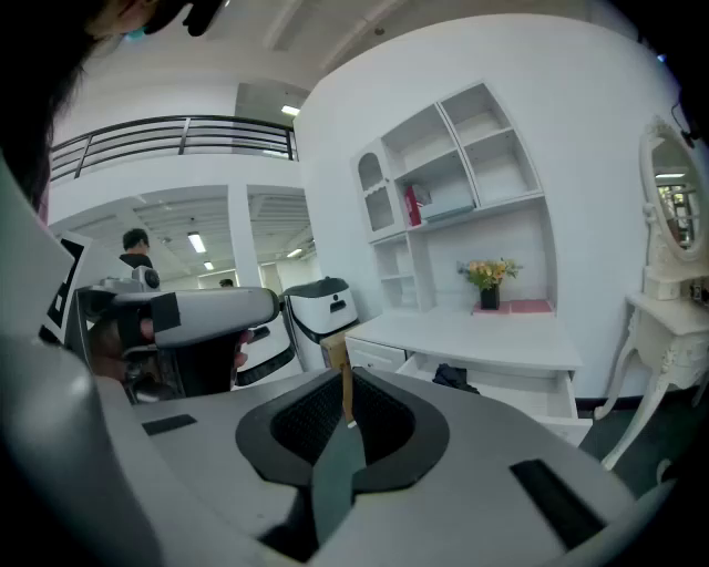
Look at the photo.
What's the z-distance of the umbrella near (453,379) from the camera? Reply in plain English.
I'd say 0.460 m.
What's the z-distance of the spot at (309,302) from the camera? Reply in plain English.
I'd say 1.253 m.
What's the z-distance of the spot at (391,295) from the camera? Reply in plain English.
I'd say 1.211 m.
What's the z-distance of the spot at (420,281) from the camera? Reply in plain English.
I'd say 0.967 m.
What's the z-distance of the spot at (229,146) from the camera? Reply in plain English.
I'd say 1.587 m.
